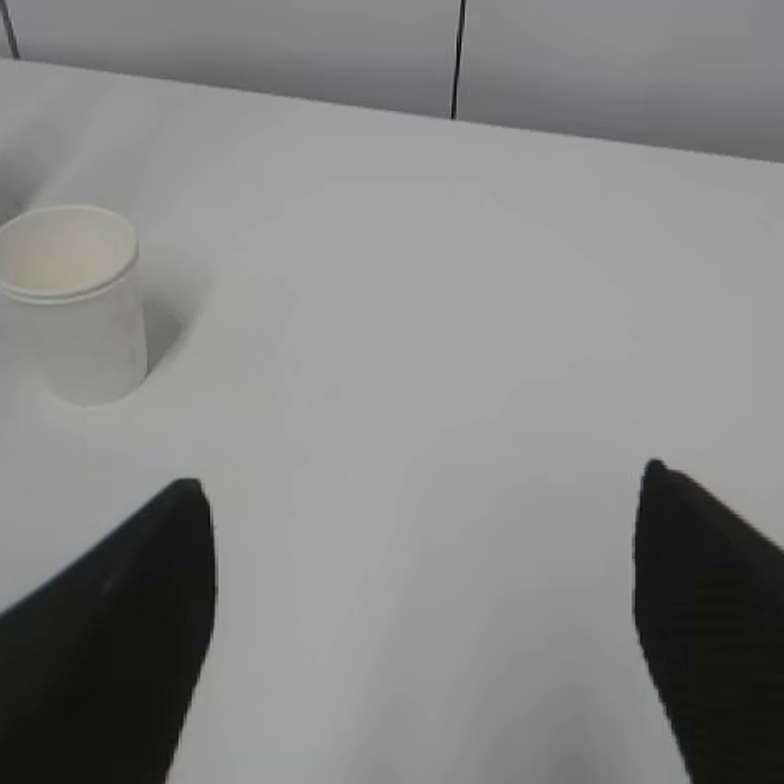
- How far sideways must you move the gripper to be aligned with the cup @ [60, 262]?
- left: 193 mm
- If the hand keeps moving straight where it points, how far until the fingertips are level with the cup @ [60, 262]?
- approximately 333 mm
